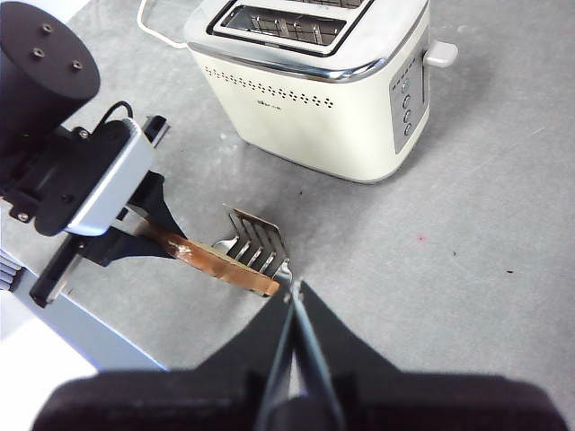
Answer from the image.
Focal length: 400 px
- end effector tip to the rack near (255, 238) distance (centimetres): 36.9
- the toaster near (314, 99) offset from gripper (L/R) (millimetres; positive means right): +18
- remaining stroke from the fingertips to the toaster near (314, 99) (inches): 11.4
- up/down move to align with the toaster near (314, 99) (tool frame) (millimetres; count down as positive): -35
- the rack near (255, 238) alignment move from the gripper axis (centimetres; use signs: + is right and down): [-4.8, +13.2]
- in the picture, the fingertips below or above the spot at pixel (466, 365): above
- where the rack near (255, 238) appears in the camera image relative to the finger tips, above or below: above
